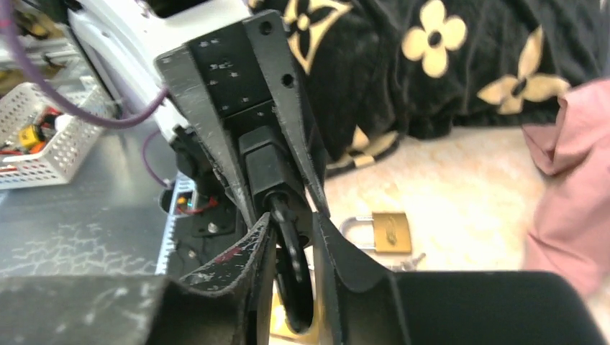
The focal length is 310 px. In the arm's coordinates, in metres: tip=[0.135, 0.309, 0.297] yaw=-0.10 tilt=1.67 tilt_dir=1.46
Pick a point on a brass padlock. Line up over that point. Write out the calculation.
Brass padlock: at (390, 222)
Where the gripper would land: (296, 217)
Gap right in the picture ~ 0.113 m
Gap up in the picture ~ 0.186 m
Picture right, in the arm's axes = (cos(yaw), sin(yaw)) = (cos(-0.10), sin(-0.10)) = (0.995, -0.100)
Picture up, in the arm's axes = (-sin(yaw), cos(yaw)) = (0.100, 0.995)
Move = gap right * picture right + gap up * picture up = 0.113 * (0.995, -0.100) + 0.186 * (0.100, 0.995) = (0.131, 0.174) m
New position = tip + move = (0.135, 0.309) + (0.131, 0.174) = (0.266, 0.483) m
Distance to move = sqrt(0.131**2 + 0.174**2) = 0.218 m
Lined up already (within 0.02 m)? 0.218 >= 0.02, so no
